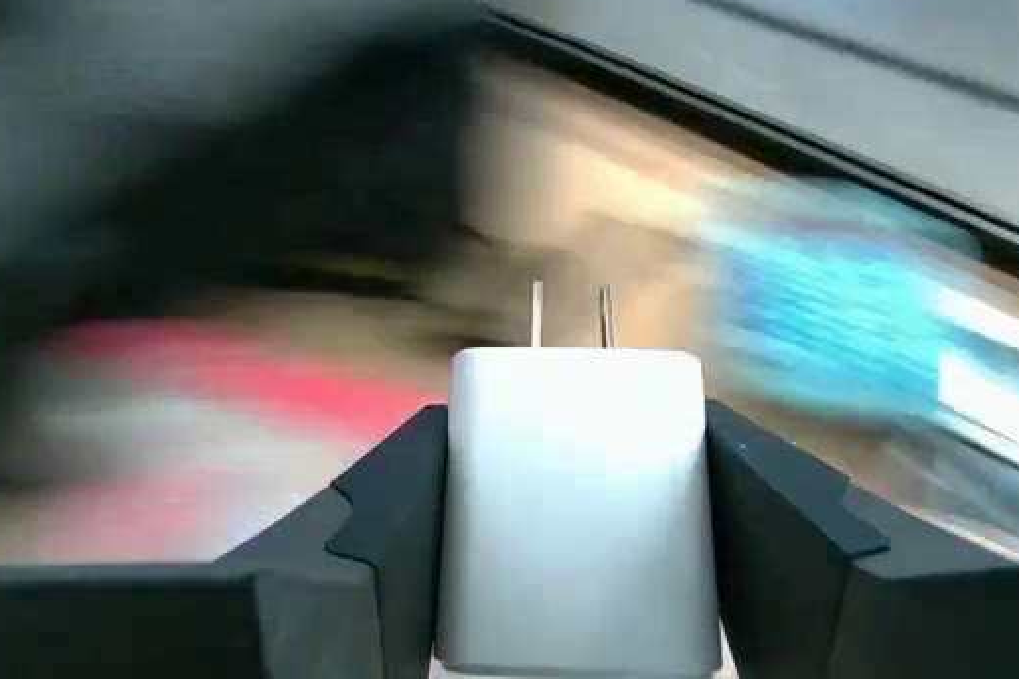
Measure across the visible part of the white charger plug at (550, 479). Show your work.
True span ≈ 3.5 cm
Edges: (448, 478), (705, 481)
Apparent span = √((705 - 448)² + (481 - 478)²) = 257 px
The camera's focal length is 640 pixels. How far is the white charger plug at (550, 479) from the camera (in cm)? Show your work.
Distance from the camera = focal length · true span / apparent span = 640 · 3.5 / 257 = 8.7 cm
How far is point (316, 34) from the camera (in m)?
0.329
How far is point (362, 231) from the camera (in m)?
0.368
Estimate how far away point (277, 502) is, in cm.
29.6
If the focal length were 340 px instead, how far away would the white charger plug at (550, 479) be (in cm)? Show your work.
Distance from the camera = focal length · true span / apparent span = 340 · 3.5 / 257 = 4.6 cm
